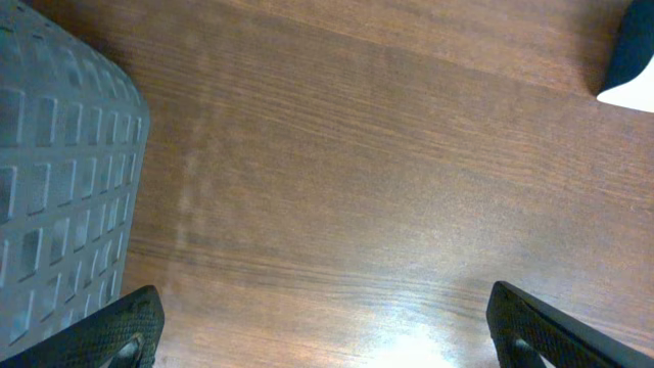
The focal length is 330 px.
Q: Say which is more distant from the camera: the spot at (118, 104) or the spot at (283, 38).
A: the spot at (283, 38)
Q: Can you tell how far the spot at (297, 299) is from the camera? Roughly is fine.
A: ~36 cm
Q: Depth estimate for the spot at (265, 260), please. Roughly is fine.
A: ~36 cm
